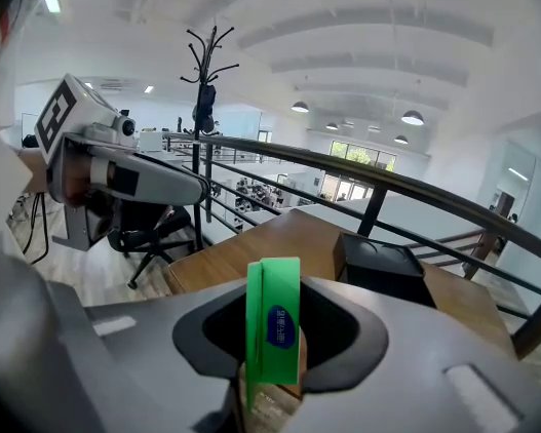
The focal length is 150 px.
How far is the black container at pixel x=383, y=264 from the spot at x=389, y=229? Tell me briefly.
About 368 mm apart.
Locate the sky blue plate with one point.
The camera can't see the sky blue plate from here.
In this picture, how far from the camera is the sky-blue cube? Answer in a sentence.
This photo doesn't show any sky-blue cube.
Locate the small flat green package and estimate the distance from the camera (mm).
x=274, y=336, 85 mm
